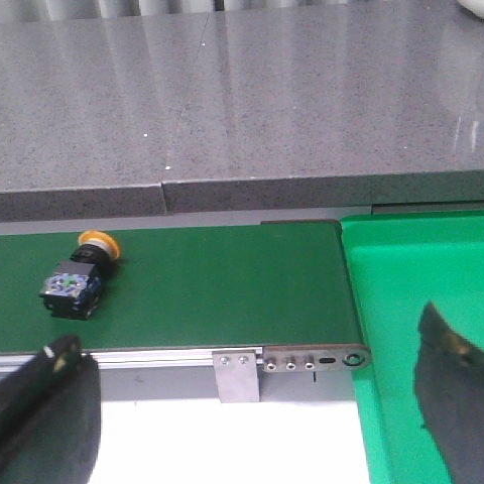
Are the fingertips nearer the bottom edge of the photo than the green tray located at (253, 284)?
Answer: yes
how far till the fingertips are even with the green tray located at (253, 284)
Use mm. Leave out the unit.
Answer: 288
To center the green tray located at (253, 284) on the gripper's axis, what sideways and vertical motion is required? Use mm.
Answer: right by 4 and down by 124
